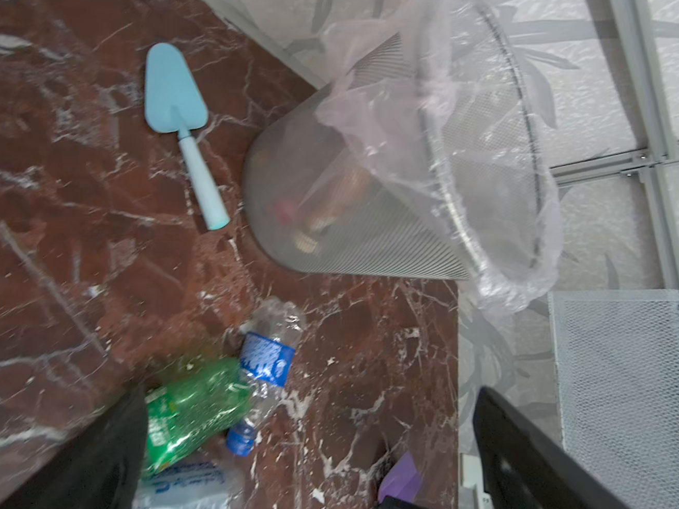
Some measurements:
Operator: Which side edge, right or left, could the green bottle at (203, 403) reach only after the longer sideways trip?
Robot: right
Operator: Which side of the frame, right or left, is free of the green bottle at (203, 403)?
Robot: right
